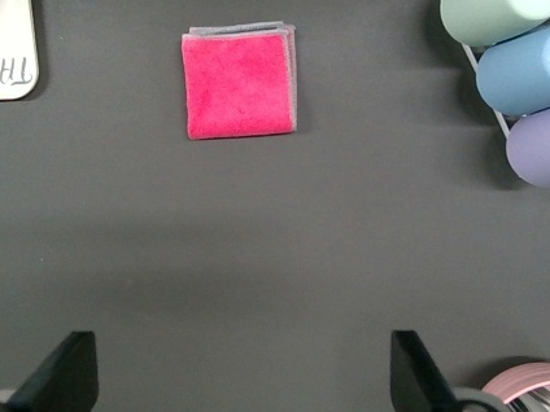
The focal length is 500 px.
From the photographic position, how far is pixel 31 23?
550 millimetres

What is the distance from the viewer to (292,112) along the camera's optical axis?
54.9 cm

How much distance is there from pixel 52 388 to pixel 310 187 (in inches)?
18.64

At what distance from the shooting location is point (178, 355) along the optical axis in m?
0.639

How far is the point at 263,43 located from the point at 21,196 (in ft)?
1.131

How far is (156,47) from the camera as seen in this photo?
553 millimetres

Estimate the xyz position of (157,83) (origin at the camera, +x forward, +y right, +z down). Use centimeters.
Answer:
(56.2, -13.4, -14.0)

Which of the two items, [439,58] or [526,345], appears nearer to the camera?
[439,58]

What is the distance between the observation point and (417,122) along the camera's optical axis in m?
0.560

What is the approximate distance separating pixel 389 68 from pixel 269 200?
202 mm

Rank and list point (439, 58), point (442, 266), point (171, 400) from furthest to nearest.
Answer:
1. point (171, 400)
2. point (442, 266)
3. point (439, 58)

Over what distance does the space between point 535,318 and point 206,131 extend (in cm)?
44.4

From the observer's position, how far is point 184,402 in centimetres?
65.3

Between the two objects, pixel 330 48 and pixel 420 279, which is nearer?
pixel 330 48

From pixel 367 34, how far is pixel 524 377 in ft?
1.333

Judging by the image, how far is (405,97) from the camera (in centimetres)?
55.4

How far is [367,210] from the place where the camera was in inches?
23.05

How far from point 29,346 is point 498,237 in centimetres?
59.2

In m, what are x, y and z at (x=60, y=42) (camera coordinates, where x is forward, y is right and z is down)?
(0.556, -0.246, -0.188)

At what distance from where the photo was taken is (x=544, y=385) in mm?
521

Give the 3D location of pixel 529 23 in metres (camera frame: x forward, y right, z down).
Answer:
(0.391, 0.203, -0.145)

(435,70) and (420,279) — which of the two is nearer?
(435,70)

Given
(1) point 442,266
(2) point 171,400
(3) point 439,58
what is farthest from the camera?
(2) point 171,400
